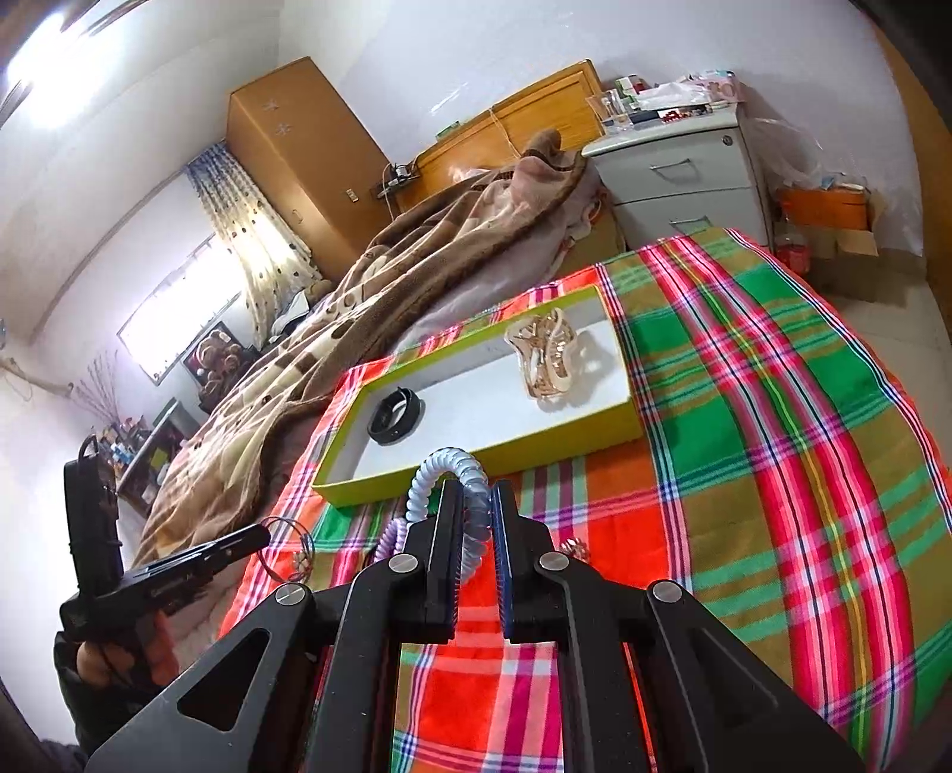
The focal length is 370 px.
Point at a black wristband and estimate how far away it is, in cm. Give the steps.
Location: (385, 430)
Edges: (376, 441), (413, 392)
Size in the image = √((413 − 376)² + (441 − 392)²) = 61 px
Real size ≈ 6.0 cm
Depth = focal length × real size ÷ size in the image = 370 × 6.0 ÷ 61 = 36.4 cm
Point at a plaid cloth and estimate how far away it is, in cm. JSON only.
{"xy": [781, 481], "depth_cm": 13.1}
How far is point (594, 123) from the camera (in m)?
0.908
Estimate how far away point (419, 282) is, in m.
0.697
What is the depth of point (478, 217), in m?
1.047
